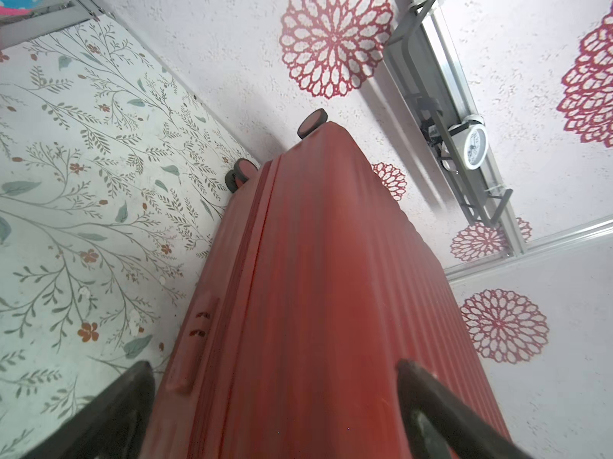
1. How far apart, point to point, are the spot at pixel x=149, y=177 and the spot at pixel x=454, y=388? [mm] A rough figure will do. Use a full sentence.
Taking depth into account, the spot at pixel x=149, y=177 and the spot at pixel x=454, y=388 are 422 millimeters apart.
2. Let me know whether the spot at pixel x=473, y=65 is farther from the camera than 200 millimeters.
yes
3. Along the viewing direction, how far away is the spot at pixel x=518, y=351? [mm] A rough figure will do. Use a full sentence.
Measured from the camera, the spot at pixel x=518, y=351 is 764 millimeters away.
